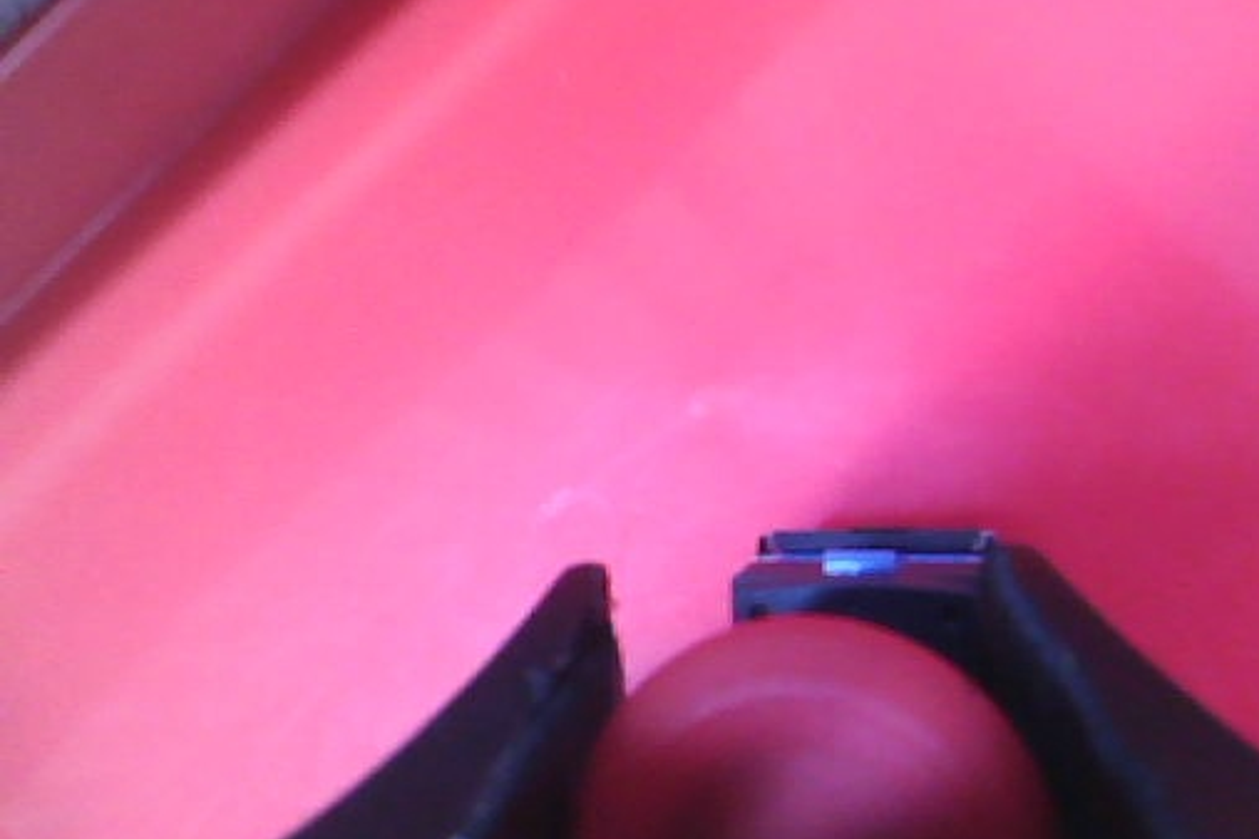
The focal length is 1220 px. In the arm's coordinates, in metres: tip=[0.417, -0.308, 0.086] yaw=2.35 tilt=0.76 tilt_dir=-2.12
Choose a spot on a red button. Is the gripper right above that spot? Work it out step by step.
Red button: at (833, 783)
Going straight down, the gripper lands at: (818, 651)
Offset right in the image ≈ 0.007 m
Offset up in the image ≈ -0.011 m
Image right, in the arm's axes = (cos(yaw), sin(yaw)) = (cos(2.35), sin(2.35)) = (-0.703, 0.711)
Image up, in the arm's axes = (-sin(yaw), cos(yaw)) = (-0.711, -0.703)
Move = offset right · image right + offset up · image up = 0.007 · (-0.703, 0.711) + (-0.011) · (-0.711, -0.703) = (0.003, 0.013) m
Target = tip + move = (0.417, -0.308) + (0.003, 0.013) = (0.420, -0.295) m
Distance to move = √(0.003² + 0.013²) = 0.013 m
Lined up (within 0.02 m)? 0.013 < 0.02, so yes
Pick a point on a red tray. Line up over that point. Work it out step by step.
Red tray: at (994, 122)
Going straight down, the gripper lands at: (818, 651)
Offset right in the image ≈ 0.018 m
Offset up in the image ≈ 0.084 m
Image right, in the arm's axes = (cos(yaw), sin(yaw)) = (cos(2.35), sin(2.35)) = (-0.703, 0.711)
Image up, in the arm's axes = (-sin(yaw), cos(yaw)) = (-0.711, -0.703)
Move = offset right · image right + offset up · image up = 0.018 · (-0.703, 0.711) + 0.084 · (-0.711, -0.703) = (-0.072, -0.046) m
Target = tip + move = (0.417, -0.308) + (-0.072, -0.046) = (0.345, -0.354) m
Distance to move = √((-0.072)² + (-0.046)²) = 0.085 m
Already lined up (within 0.02 m)? 0.085 ≥ 0.02, so no
